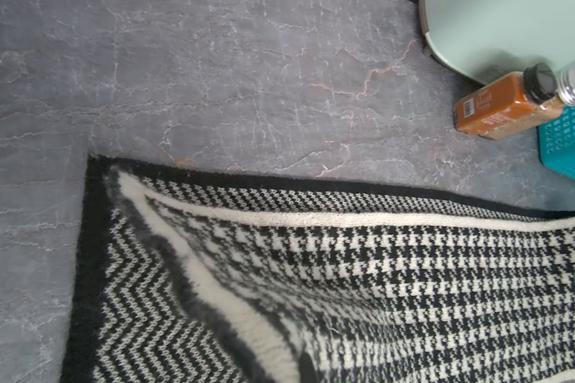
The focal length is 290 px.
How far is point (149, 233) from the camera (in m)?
0.239
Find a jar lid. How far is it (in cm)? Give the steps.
Pixel: (537, 77)
Edge pixels: (532, 66), (548, 99)
Span in pixels = √((548 - 532)² + (99 - 66)²) = 37 px
True span ≈ 4.0 cm
Depth = focal length × true span / span in pixels = 290 × 4.0 / 37 = 31.4 cm
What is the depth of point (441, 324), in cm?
34.6
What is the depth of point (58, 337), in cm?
20.7
